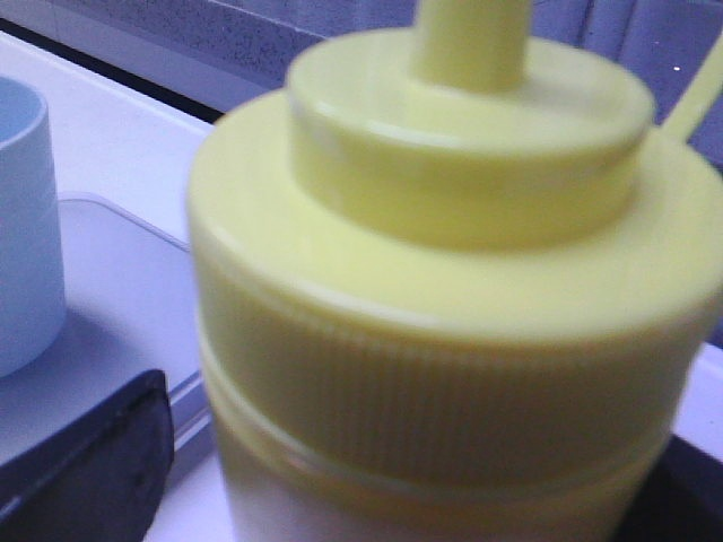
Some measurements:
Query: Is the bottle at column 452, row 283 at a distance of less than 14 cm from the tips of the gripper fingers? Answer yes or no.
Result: yes
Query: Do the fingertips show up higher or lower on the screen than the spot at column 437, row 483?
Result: higher
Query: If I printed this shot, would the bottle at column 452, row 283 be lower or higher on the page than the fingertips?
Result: higher
